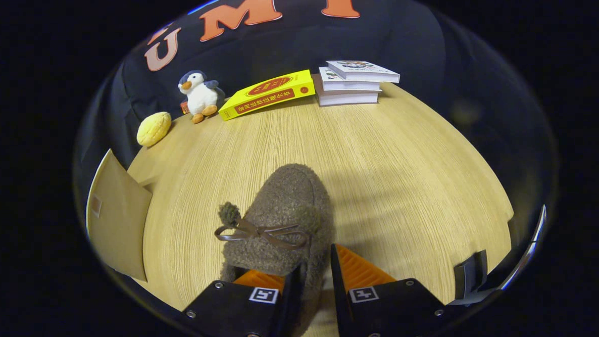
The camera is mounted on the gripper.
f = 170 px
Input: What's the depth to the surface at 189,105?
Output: about 43.7 cm
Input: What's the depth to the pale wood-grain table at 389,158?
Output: about 22.8 cm
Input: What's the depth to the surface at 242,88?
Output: about 61.2 cm
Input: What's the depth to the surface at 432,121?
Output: about 27.9 cm
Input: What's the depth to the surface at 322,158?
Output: about 25.1 cm
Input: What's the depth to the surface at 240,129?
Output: about 36.0 cm
